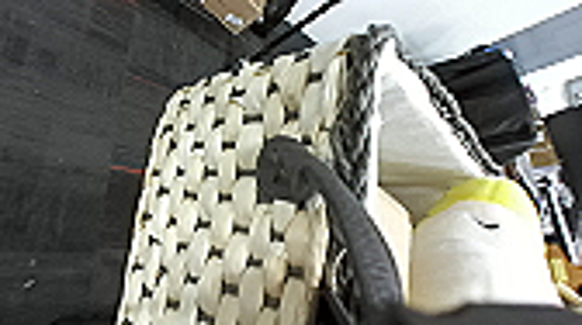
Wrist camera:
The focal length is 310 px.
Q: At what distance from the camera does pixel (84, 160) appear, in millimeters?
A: Around 829 millimeters.
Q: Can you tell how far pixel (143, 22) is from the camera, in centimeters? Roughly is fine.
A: Around 107 centimeters.
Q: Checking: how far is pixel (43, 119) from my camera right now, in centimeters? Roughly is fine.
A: Around 78 centimeters.
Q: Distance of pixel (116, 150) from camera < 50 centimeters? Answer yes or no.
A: No.
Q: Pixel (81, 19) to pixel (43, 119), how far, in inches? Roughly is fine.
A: Around 14 inches.
